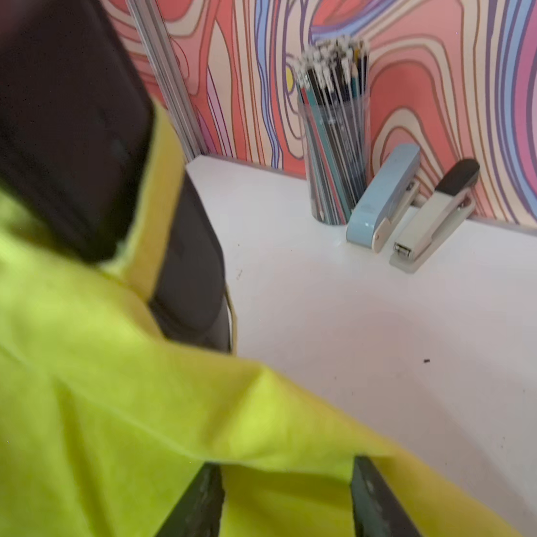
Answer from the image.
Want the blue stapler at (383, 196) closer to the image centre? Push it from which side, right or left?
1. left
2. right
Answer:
2
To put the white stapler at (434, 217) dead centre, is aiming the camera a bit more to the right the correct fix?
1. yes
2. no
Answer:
1
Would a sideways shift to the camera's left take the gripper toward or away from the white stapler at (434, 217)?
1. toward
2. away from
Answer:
2
